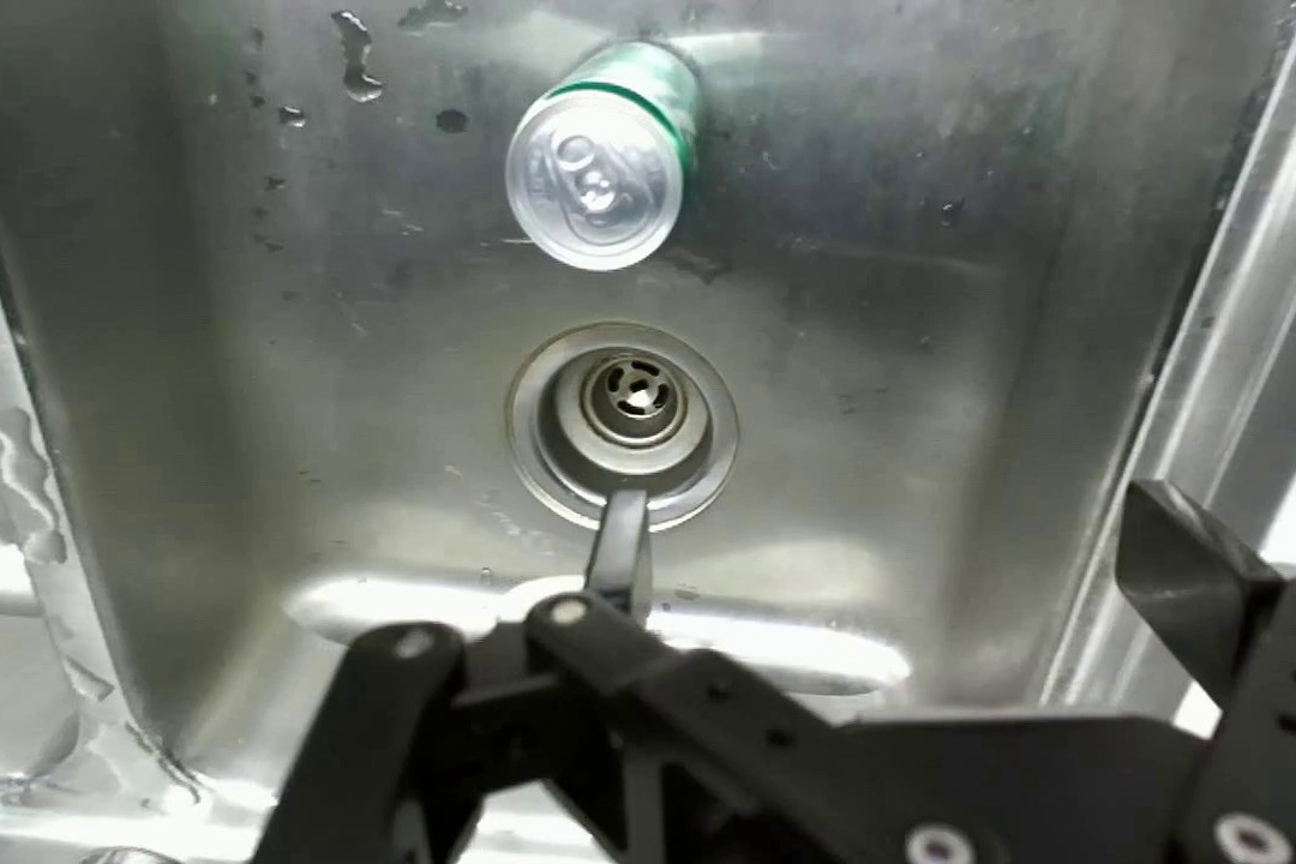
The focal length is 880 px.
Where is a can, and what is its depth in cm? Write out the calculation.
Position in the image: (598, 180)
Endpoints: (515, 130), (684, 173)
Size in the image = sqrt((684 - 515)^2 + (173 - 130)^2) = 174 px
Physical size: about 5.2 cm
Depth = focal length * physical size / size in the image = 880 * 5.2 / 174 = 26.3 cm
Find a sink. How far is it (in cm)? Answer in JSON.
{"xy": [882, 312], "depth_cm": 39.4}
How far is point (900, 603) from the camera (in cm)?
46.1
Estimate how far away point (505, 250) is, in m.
0.39
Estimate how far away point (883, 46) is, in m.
0.34
